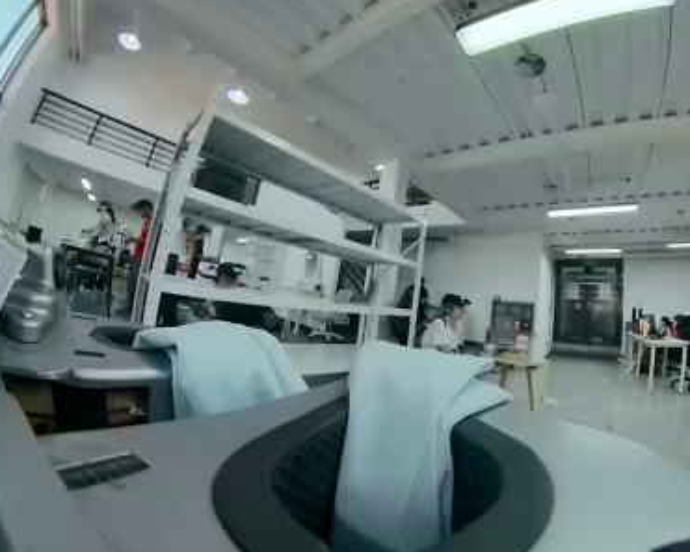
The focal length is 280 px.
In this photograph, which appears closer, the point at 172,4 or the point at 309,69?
the point at 172,4

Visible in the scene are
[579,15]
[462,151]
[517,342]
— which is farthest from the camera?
[517,342]

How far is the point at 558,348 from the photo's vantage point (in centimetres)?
555.6

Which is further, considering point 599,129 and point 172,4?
point 599,129

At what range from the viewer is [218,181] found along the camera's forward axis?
141.4 cm

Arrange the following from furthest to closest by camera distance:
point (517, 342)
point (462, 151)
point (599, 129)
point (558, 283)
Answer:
point (558, 283) > point (517, 342) > point (462, 151) > point (599, 129)

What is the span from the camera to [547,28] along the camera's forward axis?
84.8 centimetres

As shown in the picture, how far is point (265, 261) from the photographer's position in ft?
21.133

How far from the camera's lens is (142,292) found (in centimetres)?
155.2

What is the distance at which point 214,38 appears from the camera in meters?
1.506

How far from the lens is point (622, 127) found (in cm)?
155.8

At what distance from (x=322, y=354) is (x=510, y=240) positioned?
15.809 feet

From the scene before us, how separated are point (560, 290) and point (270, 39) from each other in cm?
734.7

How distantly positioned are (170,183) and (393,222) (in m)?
1.897

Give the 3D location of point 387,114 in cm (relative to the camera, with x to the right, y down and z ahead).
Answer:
(39.6, -162.2, 250.6)

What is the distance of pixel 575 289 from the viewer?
538.1 centimetres

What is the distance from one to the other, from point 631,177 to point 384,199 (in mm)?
3356

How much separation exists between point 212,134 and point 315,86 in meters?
1.183

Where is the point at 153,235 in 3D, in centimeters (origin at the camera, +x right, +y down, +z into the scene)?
(-115.3, -20.7, 155.8)

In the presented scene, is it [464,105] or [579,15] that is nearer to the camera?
[579,15]

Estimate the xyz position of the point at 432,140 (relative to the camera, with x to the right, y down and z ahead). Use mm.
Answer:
(962, -1523, 2813)

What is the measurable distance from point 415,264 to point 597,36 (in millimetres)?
2271

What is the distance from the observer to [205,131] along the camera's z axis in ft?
3.865
